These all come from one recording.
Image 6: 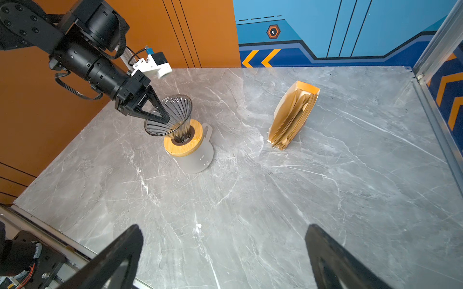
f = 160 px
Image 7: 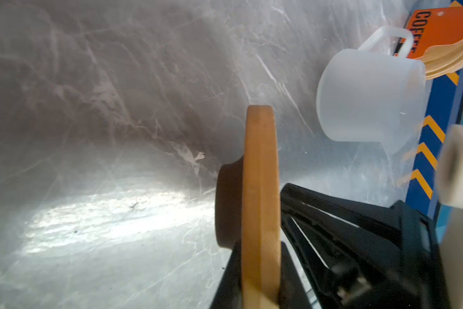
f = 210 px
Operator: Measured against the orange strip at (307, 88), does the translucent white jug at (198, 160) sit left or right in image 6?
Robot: left
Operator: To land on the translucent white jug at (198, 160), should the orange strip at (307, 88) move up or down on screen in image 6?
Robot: down
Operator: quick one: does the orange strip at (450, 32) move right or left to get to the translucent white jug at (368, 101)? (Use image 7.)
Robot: left
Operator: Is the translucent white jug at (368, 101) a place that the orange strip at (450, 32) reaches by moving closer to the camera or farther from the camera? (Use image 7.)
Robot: closer
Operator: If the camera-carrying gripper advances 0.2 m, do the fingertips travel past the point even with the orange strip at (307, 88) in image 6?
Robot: no
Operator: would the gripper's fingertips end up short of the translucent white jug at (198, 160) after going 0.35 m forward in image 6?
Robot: no
